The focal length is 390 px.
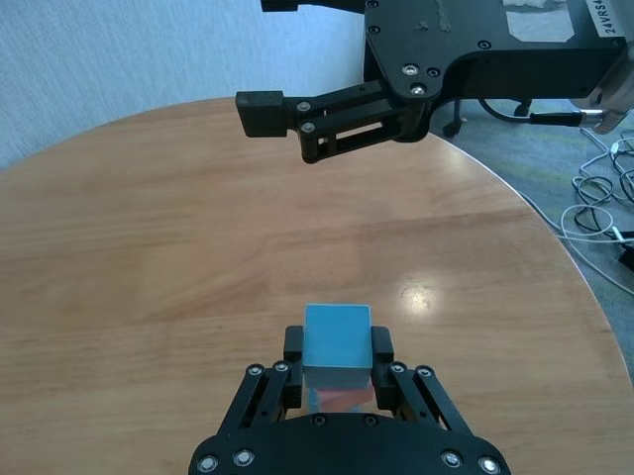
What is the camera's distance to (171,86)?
2.032 ft

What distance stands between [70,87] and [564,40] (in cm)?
51.5

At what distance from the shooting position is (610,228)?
4.259ft

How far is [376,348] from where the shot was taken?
0.511 ft

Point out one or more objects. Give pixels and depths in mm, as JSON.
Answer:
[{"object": "top blue block", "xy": [336, 346], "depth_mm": 162}, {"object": "pink block", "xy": [342, 399], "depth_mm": 184}]

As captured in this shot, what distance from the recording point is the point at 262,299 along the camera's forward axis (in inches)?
11.68

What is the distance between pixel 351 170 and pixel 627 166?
5.365 feet

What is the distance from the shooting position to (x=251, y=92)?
5.85 inches

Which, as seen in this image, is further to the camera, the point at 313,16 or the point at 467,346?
the point at 313,16

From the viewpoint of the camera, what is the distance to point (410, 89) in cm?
14.3

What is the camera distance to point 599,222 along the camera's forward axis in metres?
1.33

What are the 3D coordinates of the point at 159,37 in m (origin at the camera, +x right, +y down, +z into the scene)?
(-0.226, -0.303, 0.570)

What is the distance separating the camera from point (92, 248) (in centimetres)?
33.8

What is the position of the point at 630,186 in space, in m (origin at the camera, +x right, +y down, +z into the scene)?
(1.172, -0.203, 1.417)

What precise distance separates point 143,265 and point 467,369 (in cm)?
26.1

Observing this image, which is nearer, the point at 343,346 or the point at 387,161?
the point at 343,346

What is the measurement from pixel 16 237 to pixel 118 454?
23.5cm

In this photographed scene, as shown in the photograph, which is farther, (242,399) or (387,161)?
(387,161)
